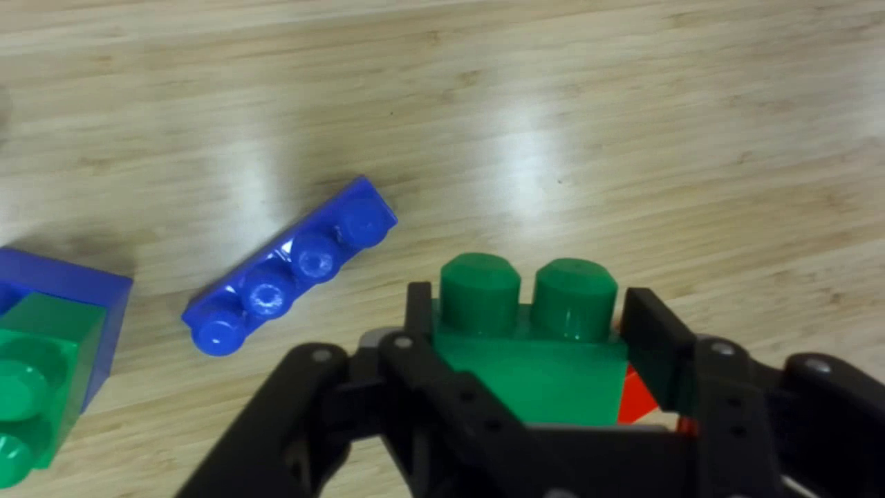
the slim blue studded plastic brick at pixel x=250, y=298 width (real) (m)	0.034
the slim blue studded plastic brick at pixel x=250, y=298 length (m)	0.124
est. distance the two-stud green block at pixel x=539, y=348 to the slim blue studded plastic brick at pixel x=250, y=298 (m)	0.168
